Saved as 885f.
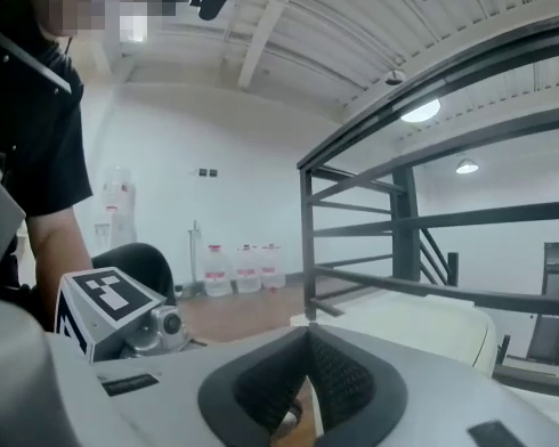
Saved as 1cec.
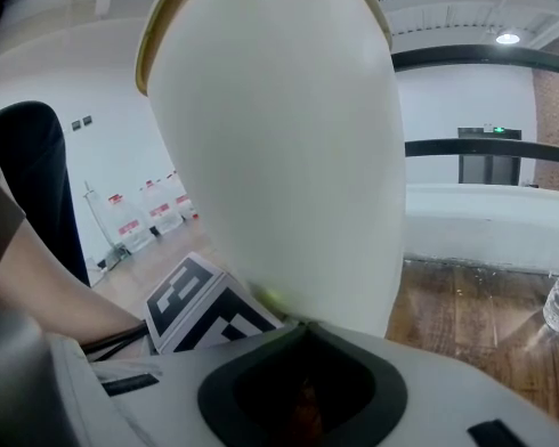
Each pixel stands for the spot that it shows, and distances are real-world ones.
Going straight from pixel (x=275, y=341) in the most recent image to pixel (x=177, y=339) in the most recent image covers 0.06 m.
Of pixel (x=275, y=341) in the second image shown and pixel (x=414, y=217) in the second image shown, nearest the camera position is pixel (x=275, y=341) in the second image shown.
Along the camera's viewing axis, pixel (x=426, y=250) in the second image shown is 0.34 m out.
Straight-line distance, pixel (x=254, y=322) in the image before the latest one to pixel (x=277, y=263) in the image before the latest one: 0.99 m.
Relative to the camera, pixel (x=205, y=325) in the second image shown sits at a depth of 0.10 m.
